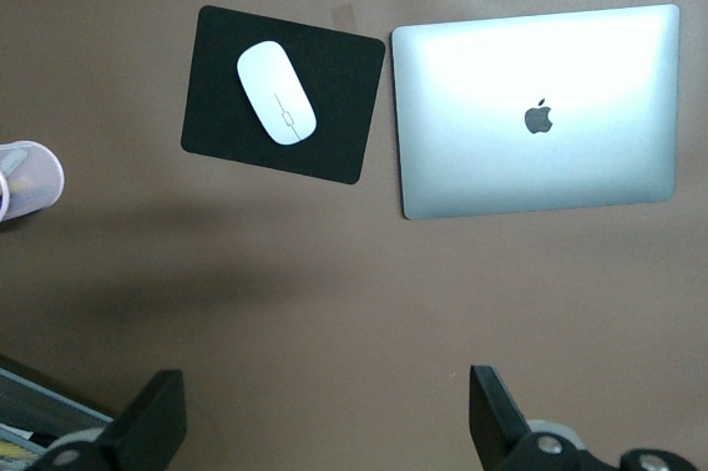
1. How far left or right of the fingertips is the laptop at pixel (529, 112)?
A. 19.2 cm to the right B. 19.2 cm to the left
A
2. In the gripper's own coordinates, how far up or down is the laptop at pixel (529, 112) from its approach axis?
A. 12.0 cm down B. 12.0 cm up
B
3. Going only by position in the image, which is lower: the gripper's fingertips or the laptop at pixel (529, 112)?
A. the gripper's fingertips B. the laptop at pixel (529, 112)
A
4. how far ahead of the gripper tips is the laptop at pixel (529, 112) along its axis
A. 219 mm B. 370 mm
B
